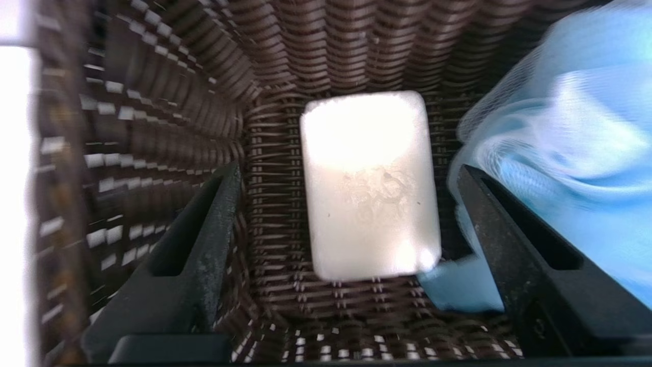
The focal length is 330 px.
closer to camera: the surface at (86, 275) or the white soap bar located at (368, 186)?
the surface at (86, 275)
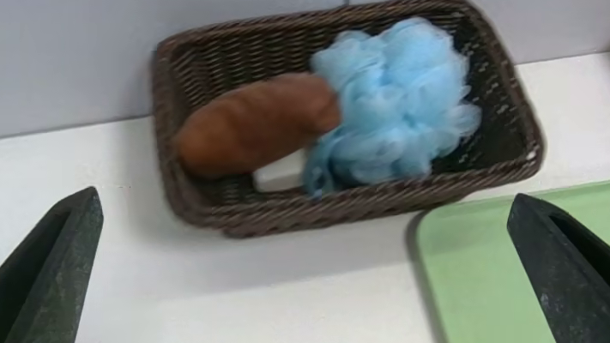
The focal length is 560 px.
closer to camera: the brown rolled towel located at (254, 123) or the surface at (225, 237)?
the brown rolled towel located at (254, 123)
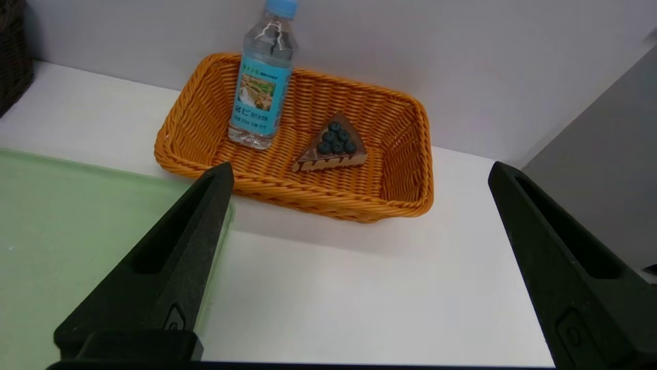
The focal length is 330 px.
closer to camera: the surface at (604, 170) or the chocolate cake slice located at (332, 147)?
the chocolate cake slice located at (332, 147)
